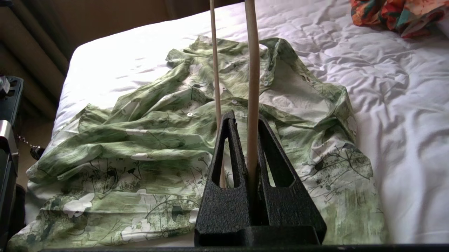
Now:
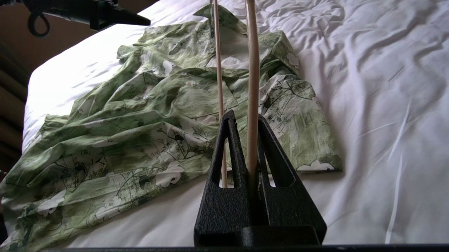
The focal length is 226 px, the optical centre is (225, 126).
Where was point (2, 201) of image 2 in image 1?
[28, 184]
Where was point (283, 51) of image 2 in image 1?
[345, 114]
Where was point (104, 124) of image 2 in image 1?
[146, 135]
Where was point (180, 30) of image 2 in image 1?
[235, 49]
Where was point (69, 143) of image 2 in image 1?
[109, 147]
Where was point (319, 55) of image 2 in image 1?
[377, 124]
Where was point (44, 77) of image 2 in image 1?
[88, 57]
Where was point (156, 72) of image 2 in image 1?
[203, 89]
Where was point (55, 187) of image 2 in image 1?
[84, 186]
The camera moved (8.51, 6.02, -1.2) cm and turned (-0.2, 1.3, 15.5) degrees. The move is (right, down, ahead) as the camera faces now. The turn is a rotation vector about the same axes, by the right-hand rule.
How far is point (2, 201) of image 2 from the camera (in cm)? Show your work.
Match in image 1: (28, 184)
Lens distortion: small
Without the rotation = (28, 184) rotated by (0.2, -1.3, -15.5) degrees = (42, 236)
Shift in x = 42 − 2 = 40 px
Pixels from centre = 42 − 225 = -183 px
Depth = (focal length × move right − pixels from centre × move ahead) / shift = (226 × 8.51 − (-183) × (-1.2)) / 40 = (1923.26 − 219.6) / 40 = 1703.66 / 40 = 42.6 cm
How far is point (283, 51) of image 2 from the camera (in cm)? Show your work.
Match in image 1: (345, 114)
Lens distortion: small
Without the rotation = (345, 114) rotated by (0.2, -1.3, -15.5) degrees = (331, 83)
Shift in x = 331 − 283 = 48 px
Pixels from centre = 331 − 225 = 106 px
Depth = (focal length × move right − pixels from centre × move ahead) / shift = (226 × 8.51 − 106 × (-1.2)) / 48 = (1923.26 − (-127.2)) / 48 = 2050.46 / 48 = 42.7 cm
